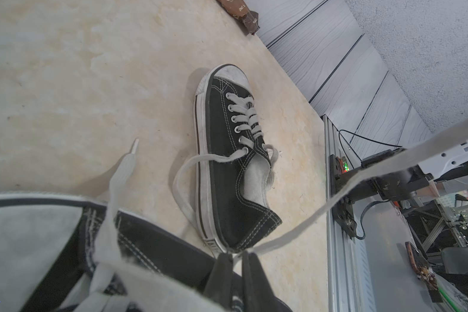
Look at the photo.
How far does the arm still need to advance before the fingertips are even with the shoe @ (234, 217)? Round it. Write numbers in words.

Eight centimetres.

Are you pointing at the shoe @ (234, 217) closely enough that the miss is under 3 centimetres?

No.

